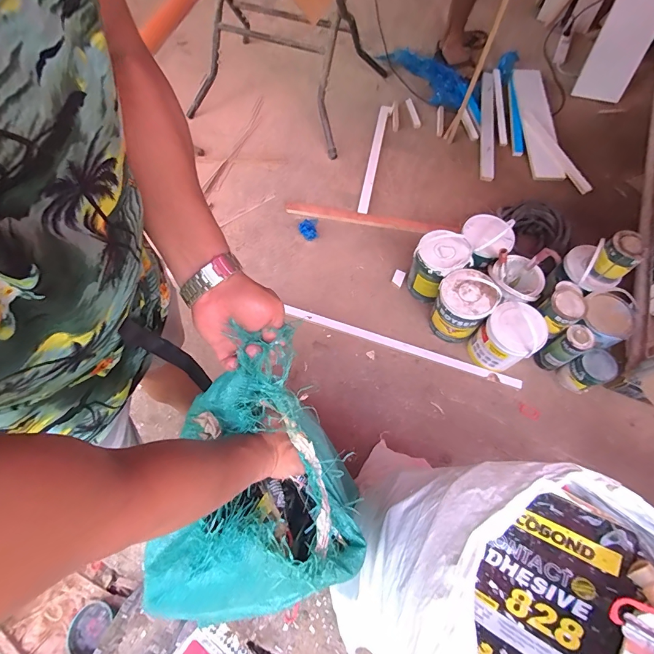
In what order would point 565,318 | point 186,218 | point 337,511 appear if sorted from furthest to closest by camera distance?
point 565,318
point 337,511
point 186,218

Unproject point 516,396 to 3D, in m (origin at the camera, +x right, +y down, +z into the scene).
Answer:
(0.650, 0.236, 1.257)

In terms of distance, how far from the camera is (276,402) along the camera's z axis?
45.4 cm

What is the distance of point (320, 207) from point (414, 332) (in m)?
0.680

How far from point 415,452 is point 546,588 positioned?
0.742 metres

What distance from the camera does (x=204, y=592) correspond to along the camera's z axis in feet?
1.577

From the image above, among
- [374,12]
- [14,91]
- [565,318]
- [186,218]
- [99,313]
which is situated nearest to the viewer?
[14,91]

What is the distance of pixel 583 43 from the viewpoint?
80.15 inches

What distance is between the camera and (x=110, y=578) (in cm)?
118.2

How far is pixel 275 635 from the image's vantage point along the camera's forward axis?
980 millimetres

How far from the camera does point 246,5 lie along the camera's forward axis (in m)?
1.805

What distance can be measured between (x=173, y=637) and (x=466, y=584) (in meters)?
1.108

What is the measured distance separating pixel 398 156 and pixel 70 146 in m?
1.830

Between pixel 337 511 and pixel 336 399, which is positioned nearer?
pixel 337 511

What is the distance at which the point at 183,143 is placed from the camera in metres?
0.364

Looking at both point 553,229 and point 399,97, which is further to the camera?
point 399,97

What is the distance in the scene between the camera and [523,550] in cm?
46.2

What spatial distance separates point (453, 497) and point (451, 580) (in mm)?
121

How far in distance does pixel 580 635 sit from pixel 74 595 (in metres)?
1.425

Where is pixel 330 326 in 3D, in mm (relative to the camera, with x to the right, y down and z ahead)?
(15, -3, 1356)

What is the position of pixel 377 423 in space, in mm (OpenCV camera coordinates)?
(167, 319, 1212)

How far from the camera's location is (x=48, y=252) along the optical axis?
0.218 m

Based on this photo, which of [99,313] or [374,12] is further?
[374,12]
